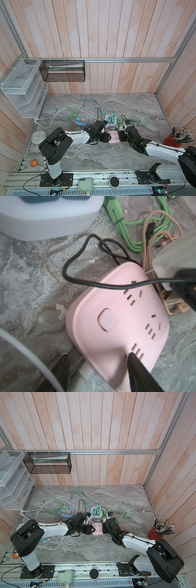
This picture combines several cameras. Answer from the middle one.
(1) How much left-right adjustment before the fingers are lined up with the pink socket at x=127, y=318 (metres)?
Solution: 0.028 meters to the right
